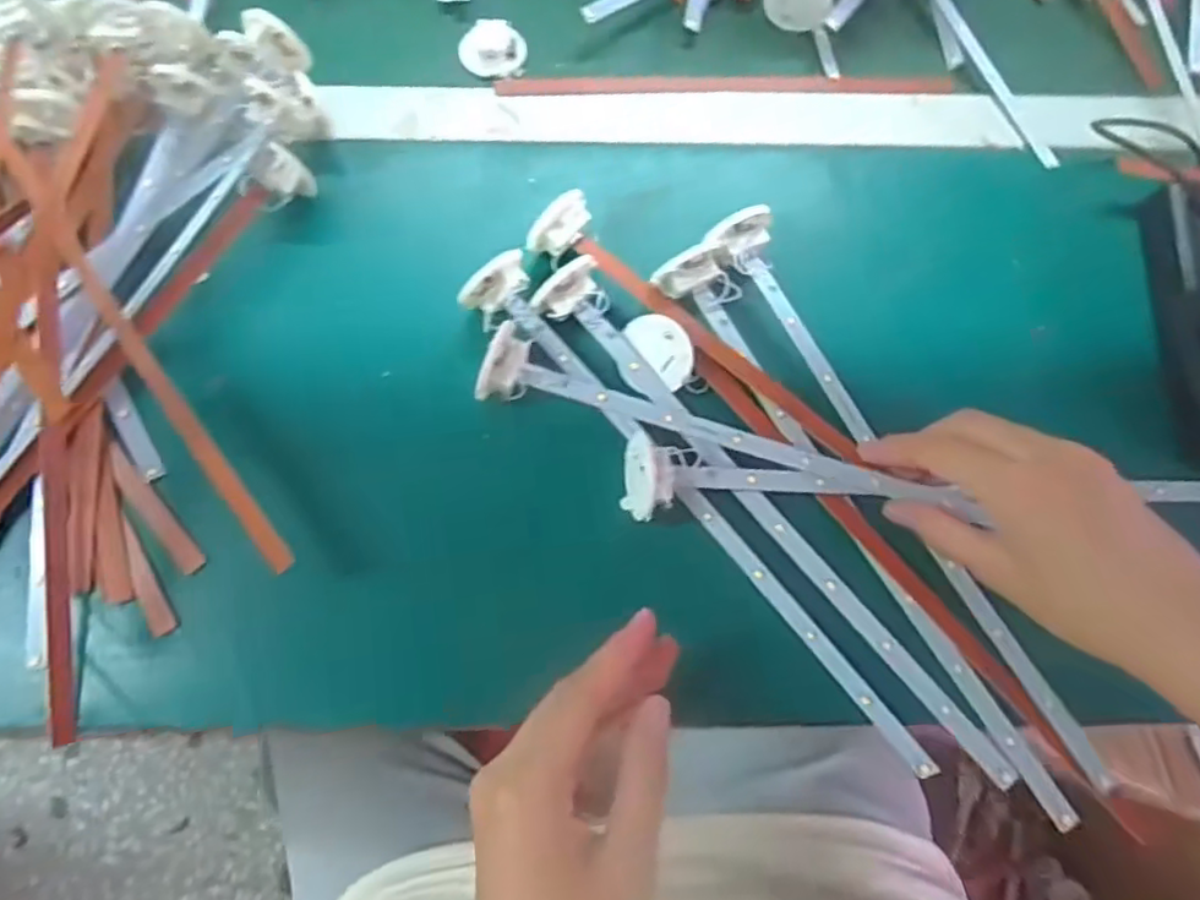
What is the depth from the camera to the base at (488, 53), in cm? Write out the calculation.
Edges: (457, 49), (527, 49)
Actual size across the line of sight ≈ 4.2 cm
Size in the image = 527 - 457 = 70 px
Focal length ≈ 760 px
Depth = focal length × actual size / size in the image = 760 × 4.2 / 70 = 45.6 cm
